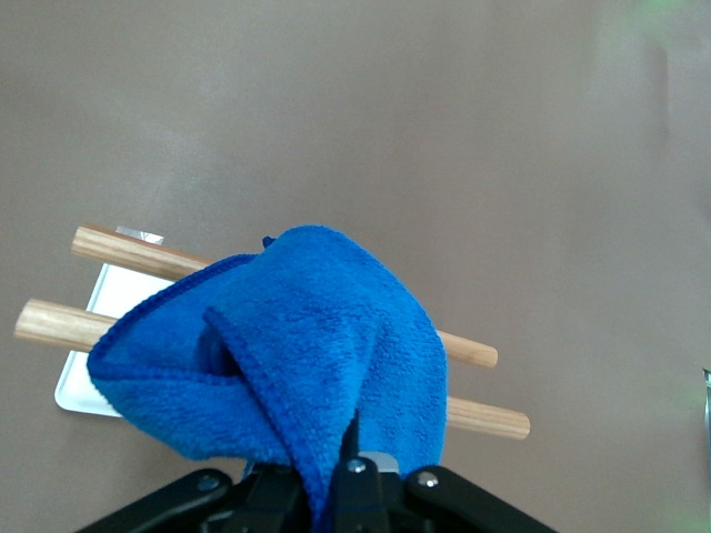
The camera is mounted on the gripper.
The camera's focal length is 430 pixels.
Q1. which is deeper the spot at (387, 169) or the spot at (158, 443)
A1. spot at (387, 169)

Q2. What is the depth value of the spot at (291, 116)? (in centimeters) Number only.
A2. 36.7

Q3. Checking: how far is the spot at (388, 146) from my camera right now? (in centimeters) Number only.
A3. 40.4

